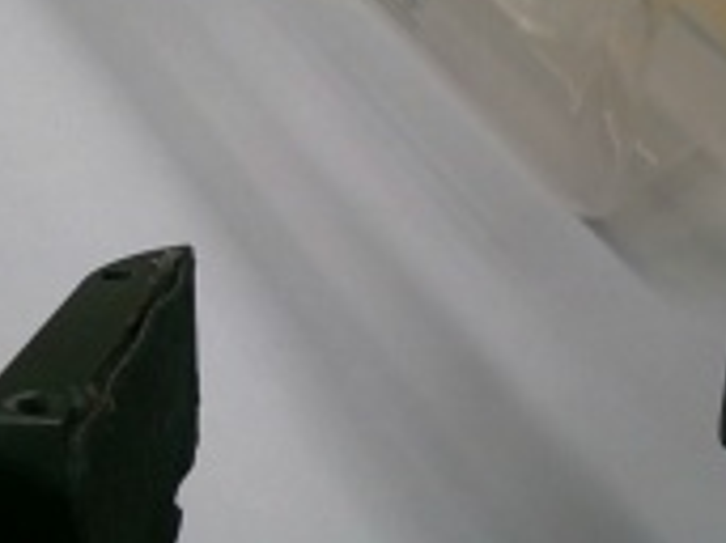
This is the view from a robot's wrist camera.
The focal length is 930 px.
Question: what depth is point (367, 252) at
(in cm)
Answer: 20.6

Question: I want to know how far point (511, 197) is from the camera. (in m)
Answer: 0.207

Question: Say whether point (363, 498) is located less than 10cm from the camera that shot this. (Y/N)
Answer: N

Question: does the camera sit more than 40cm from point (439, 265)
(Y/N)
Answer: N

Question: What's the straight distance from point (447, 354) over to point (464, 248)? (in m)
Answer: 0.025

